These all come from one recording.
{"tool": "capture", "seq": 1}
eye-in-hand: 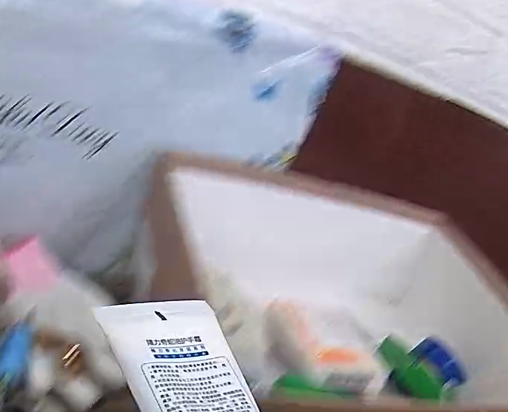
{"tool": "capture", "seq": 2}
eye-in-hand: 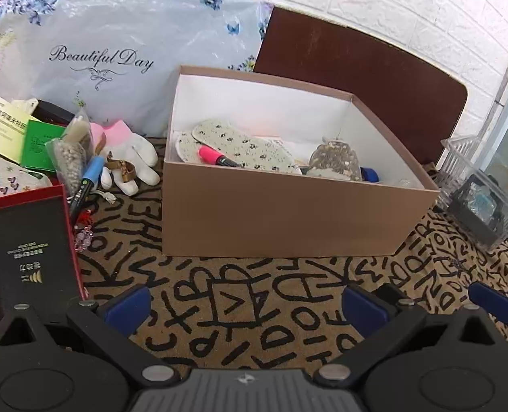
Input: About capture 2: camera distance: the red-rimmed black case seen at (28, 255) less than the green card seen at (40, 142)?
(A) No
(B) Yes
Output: (B)
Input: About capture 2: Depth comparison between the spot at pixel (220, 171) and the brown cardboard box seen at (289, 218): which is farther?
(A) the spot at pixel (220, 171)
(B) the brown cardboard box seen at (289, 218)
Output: (B)
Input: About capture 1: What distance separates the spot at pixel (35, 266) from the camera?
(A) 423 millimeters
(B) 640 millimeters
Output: (A)
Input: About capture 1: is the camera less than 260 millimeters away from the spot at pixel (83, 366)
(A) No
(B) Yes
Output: (A)
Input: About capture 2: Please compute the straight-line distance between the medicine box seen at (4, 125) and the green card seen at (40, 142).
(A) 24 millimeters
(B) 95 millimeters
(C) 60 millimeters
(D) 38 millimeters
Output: (C)
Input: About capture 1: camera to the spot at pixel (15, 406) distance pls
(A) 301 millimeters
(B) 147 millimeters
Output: (A)
